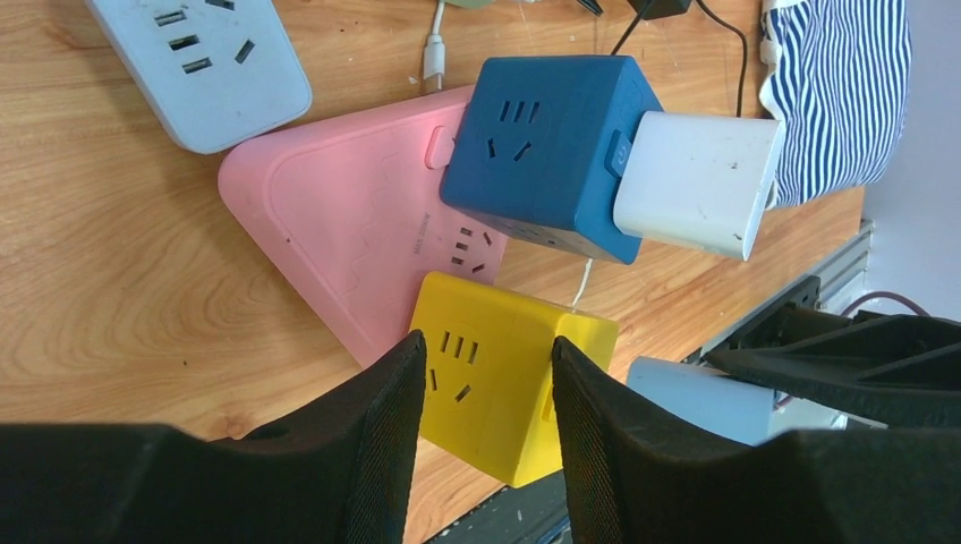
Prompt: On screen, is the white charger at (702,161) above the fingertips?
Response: yes

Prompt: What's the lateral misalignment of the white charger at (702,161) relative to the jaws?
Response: right by 6.6 cm

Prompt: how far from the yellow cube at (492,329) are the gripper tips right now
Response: 1.6 cm

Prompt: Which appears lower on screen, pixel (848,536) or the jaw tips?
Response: pixel (848,536)

